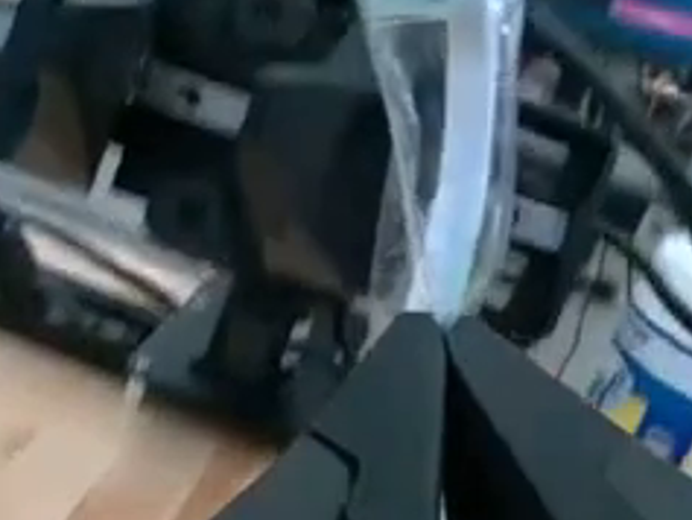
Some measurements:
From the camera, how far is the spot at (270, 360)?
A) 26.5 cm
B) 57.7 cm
B
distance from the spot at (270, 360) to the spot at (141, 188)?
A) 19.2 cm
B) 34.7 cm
B
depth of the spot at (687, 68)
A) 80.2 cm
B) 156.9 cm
A
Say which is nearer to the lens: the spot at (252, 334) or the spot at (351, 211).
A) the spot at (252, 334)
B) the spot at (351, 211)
B
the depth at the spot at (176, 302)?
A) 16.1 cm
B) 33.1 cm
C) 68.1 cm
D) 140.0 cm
C
